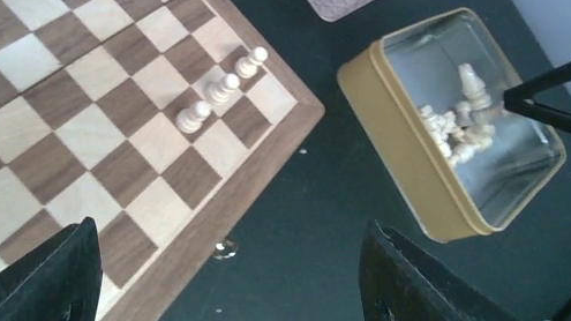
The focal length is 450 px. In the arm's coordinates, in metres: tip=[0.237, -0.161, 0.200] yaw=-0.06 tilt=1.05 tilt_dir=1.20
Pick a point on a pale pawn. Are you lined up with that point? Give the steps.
Pale pawn: pixel (189, 119)
Spot straight below the gripper: (72, 307)
Offset right in the image ≈ 0.049 m
Offset up in the image ≈ 0.110 m
Image right, in the arm's axes = (cos(yaw), sin(yaw)) = (cos(-0.06), sin(-0.06)) = (0.998, -0.060)
Image up, in the arm's axes = (-sin(yaw), cos(yaw)) = (0.060, 0.998)
Move = offset right · image right + offset up · image up = 0.049 · (0.998, -0.060) + 0.110 · (0.060, 0.998) = (0.056, 0.107) m
Target = tip + move = (0.237, -0.161) + (0.056, 0.107) = (0.293, -0.054) m
Distance to move = √(0.056² + 0.107²) = 0.121 m
Lined up (within 0.02 m)? 0.121 ≥ 0.02, so no
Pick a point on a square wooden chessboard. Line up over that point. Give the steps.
Square wooden chessboard: pixel (17, 110)
Spot straight below the gripper: (72, 307)
Offset right in the image ≈ -0.048 m
Offset up in the image ≈ 0.097 m
Image right, in the arm's axes = (cos(yaw), sin(yaw)) = (cos(-0.06), sin(-0.06)) = (0.998, -0.060)
Image up, in the arm's axes = (-sin(yaw), cos(yaw)) = (0.060, 0.998)
Move = offset right · image right + offset up · image up = -0.048 · (0.998, -0.060) + 0.097 · (0.060, 0.998) = (-0.042, 0.100) m
Target = tip + move = (0.237, -0.161) + (-0.042, 0.100) = (0.195, -0.061) m
Distance to move = √((-0.042)² + 0.100²) = 0.108 m
Lined up before the move (within 0.02 m)? 0.108 ≥ 0.02, so no
